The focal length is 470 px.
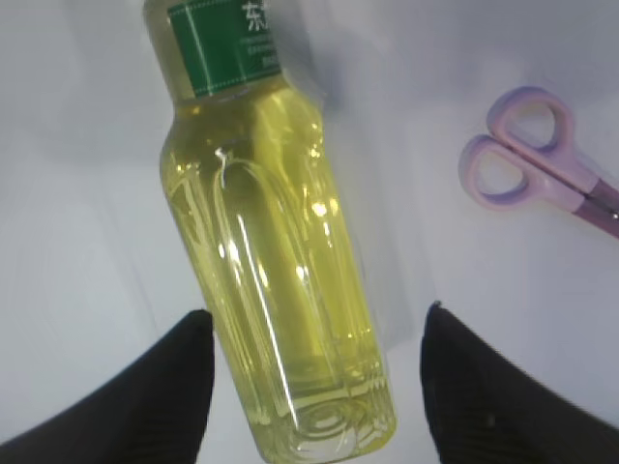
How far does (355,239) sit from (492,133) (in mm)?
76

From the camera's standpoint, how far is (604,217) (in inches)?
8.58

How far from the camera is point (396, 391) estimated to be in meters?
0.25

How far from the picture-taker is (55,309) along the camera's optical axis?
0.23m

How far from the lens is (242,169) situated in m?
0.16

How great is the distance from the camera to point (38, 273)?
227 mm

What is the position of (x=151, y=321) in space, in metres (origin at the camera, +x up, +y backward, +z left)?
(-0.052, -0.235, 0.078)

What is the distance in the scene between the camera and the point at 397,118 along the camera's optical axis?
0.21 metres

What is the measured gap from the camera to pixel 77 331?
23.7 centimetres

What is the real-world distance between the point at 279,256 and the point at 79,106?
0.11 m

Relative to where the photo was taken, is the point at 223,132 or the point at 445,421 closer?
the point at 445,421

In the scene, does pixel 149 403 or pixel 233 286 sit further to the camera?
pixel 233 286

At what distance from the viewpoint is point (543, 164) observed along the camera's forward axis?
0.694 ft

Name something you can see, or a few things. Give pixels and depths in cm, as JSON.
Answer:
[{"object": "bottle", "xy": [276, 291], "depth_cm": 17.0}]

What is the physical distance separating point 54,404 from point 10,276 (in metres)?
0.07

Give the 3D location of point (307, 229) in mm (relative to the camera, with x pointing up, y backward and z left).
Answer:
(-5, -172, 1)

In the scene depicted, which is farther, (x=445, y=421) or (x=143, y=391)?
(x=445, y=421)

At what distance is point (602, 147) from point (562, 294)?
0.235ft
